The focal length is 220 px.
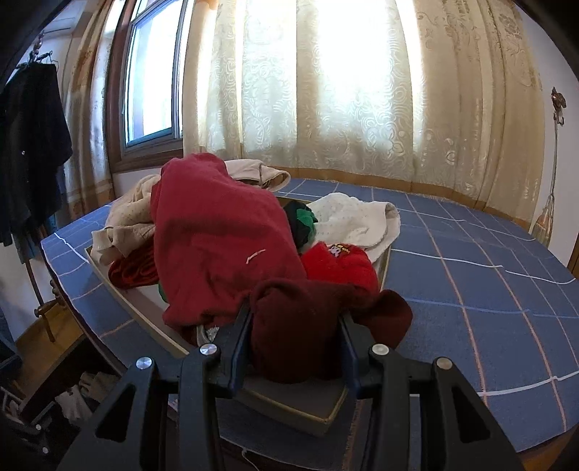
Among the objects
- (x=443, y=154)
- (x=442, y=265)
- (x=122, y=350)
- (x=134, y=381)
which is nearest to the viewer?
(x=134, y=381)

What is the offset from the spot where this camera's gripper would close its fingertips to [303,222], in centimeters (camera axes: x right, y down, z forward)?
(0.8, -5.7, 4.2)

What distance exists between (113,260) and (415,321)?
0.253 meters

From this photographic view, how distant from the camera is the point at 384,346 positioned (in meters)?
0.071

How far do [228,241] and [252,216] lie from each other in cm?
1.9

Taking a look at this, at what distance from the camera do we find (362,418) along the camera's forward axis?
3.46 inches

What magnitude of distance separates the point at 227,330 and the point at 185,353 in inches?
1.38

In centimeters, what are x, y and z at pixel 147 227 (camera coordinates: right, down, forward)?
(-12.6, -1.9, 16.3)

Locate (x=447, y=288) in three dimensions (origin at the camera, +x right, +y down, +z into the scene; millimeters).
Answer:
(155, 38, 181)

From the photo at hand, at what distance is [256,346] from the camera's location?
8.4 cm

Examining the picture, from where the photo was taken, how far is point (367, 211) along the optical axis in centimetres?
19.6

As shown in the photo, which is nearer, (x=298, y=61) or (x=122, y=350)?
(x=122, y=350)

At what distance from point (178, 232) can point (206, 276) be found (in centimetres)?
3.4

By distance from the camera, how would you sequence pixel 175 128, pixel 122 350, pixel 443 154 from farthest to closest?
pixel 175 128 → pixel 443 154 → pixel 122 350

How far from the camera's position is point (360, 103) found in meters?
0.427

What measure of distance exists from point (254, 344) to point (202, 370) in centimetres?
2.7

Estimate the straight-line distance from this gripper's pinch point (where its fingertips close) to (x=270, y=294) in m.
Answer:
0.041

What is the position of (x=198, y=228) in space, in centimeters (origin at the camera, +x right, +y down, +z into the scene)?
(-5.2, -1.2, 11.7)

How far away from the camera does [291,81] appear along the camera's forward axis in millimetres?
450

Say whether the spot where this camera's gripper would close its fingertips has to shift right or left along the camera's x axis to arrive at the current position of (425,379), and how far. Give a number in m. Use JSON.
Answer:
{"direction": "right", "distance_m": 0.046}

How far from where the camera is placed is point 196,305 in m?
0.104

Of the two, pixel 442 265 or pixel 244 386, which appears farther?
pixel 442 265

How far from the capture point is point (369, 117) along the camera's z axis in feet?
1.439

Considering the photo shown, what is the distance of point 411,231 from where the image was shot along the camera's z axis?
0.297 meters

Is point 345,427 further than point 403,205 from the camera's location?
No

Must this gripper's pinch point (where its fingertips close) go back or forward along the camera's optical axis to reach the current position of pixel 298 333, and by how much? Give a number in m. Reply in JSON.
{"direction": "back", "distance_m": 0.043}

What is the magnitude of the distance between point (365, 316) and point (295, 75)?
578 mm
